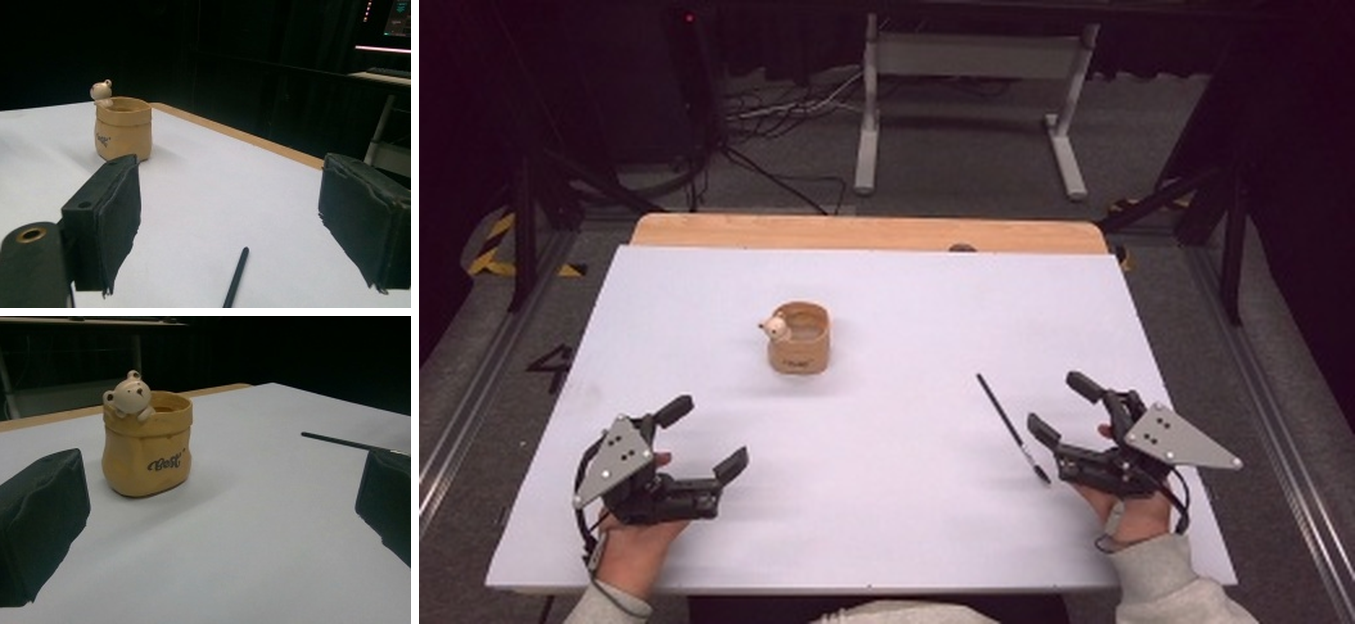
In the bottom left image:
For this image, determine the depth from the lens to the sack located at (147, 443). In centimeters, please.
22.5 cm
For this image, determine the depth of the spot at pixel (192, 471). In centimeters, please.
29.8 cm
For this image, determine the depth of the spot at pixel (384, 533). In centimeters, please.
7.6 cm
